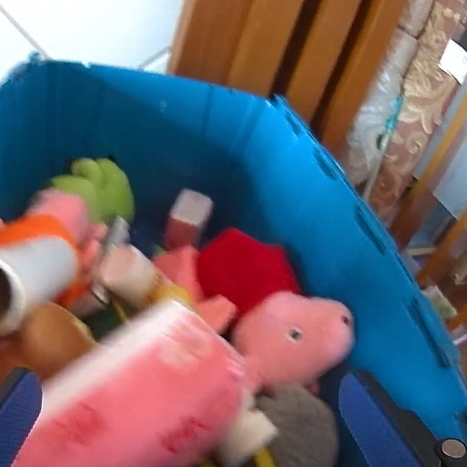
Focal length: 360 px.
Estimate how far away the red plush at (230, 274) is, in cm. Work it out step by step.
True size ≈ 9.6 cm
Edges: (200, 286), (284, 253)
Size in the image = √((284 - 200)² + (286 - 253)²) = 90 px
Distance = focal length × true size / size in the image = 360 × 9.6 / 90 = 38.4 cm
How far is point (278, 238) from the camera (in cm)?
45.0
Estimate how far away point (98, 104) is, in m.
0.509
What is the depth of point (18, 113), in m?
0.381
